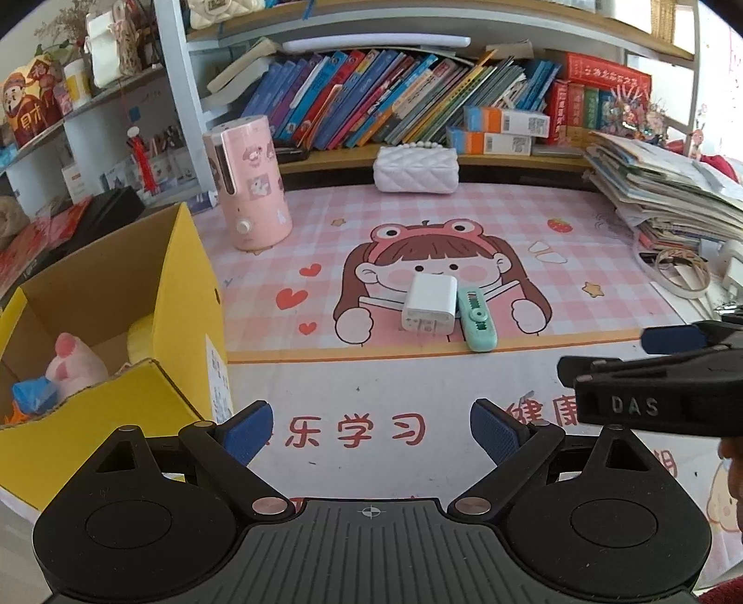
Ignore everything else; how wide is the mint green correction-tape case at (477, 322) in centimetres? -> 2.6
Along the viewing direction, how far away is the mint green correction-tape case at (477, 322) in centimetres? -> 27.6
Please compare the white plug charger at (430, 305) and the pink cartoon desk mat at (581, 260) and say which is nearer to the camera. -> white plug charger
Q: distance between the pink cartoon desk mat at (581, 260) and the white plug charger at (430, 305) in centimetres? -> 21.9
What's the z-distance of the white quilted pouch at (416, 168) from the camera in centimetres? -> 45.2
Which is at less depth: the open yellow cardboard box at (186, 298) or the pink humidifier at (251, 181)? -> open yellow cardboard box
